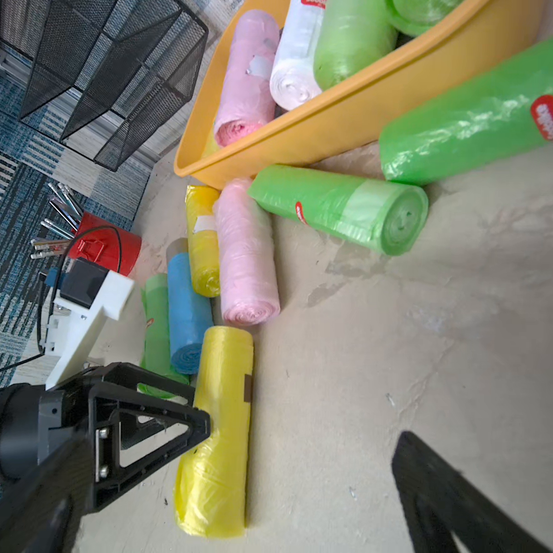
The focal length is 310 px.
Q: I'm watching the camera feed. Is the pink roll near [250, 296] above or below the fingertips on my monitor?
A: The pink roll near [250, 296] appears above the fingertips in the camera image.
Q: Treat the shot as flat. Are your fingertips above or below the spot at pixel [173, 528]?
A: In the shot, the fingertips are above the spot at pixel [173, 528].
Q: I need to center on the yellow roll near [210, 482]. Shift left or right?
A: The yellow roll near [210, 482]? left.
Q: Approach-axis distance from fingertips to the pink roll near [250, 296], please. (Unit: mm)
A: Around 155 mm to go.
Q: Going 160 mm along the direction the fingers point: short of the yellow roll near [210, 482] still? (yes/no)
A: no
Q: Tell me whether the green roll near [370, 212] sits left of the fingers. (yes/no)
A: no
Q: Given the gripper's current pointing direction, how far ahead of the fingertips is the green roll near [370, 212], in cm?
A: I'd say 12.2 cm.
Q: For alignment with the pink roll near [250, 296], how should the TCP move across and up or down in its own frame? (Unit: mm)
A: Move the gripper 7 mm right and 39 mm down.
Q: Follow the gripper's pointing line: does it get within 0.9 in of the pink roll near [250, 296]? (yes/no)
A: no
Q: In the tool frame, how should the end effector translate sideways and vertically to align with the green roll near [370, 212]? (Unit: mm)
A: Move 77 mm right and 35 mm up.
